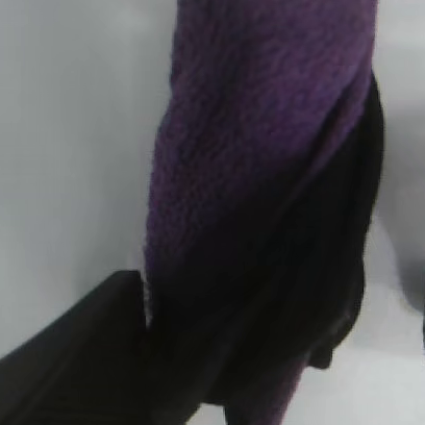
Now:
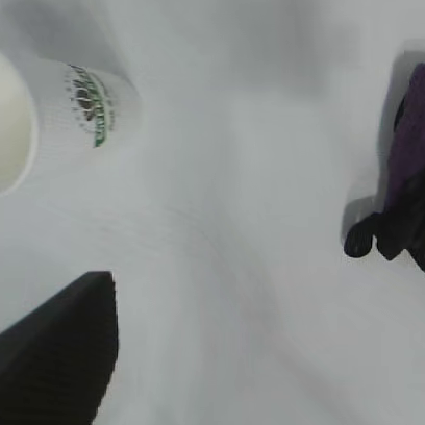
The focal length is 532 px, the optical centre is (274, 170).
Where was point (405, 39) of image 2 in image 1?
out of view
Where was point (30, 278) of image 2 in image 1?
out of view
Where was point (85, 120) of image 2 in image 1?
out of view
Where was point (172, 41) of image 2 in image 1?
out of view
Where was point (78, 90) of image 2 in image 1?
out of view
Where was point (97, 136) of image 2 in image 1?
out of view
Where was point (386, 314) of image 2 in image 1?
out of view
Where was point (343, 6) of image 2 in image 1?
out of view
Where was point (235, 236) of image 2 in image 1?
out of view
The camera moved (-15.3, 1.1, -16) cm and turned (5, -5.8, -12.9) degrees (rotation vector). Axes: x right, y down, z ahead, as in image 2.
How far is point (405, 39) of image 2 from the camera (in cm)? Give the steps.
Match in image 1: out of view, so can't triangulate
Depth ≈ 31.4 cm
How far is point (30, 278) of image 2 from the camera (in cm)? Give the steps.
Match in image 1: out of view, so can't triangulate
Depth ≈ 43.5 cm
